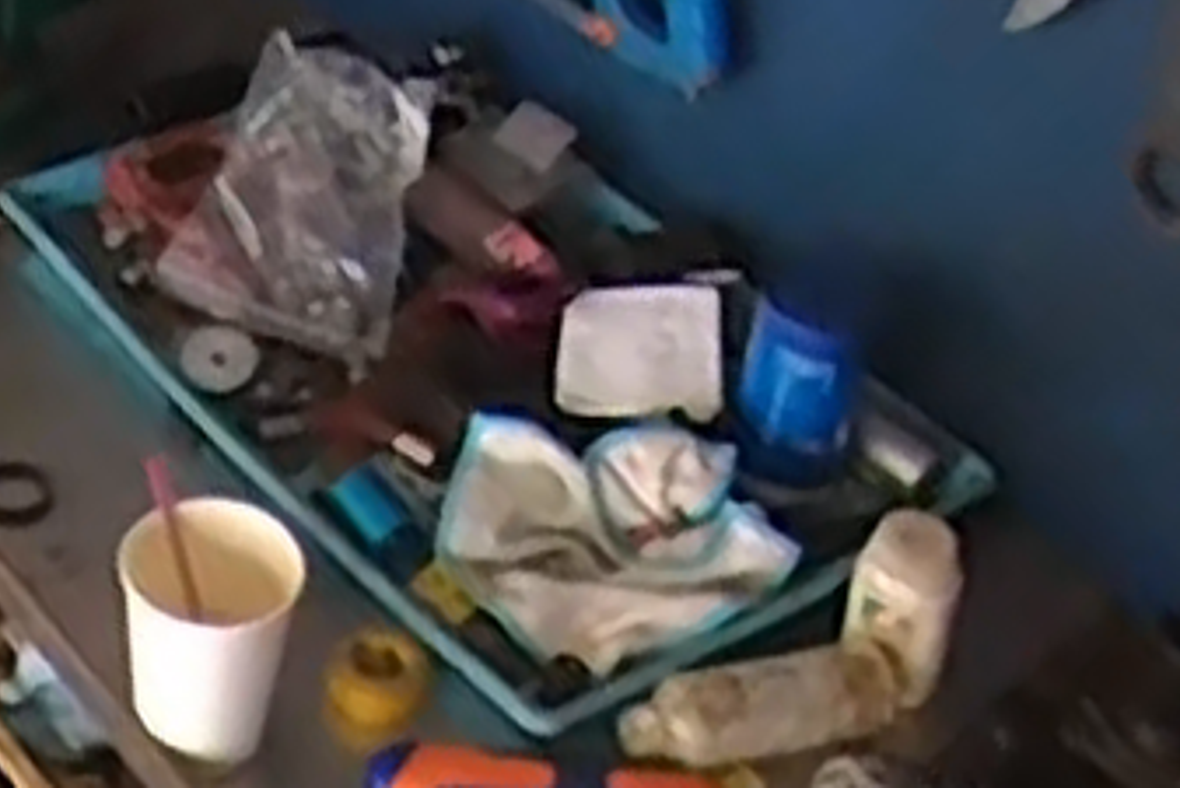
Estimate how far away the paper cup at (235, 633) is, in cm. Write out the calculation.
Edge pixels: (214, 496), (214, 766)
True size ≈ 10.7 cm
Size in the image = 766 − 496 = 270 px
Focal length ≈ 2130 px
Depth = focal length × true size / size in the image = 2130 × 10.7 / 270 = 84.4 cm
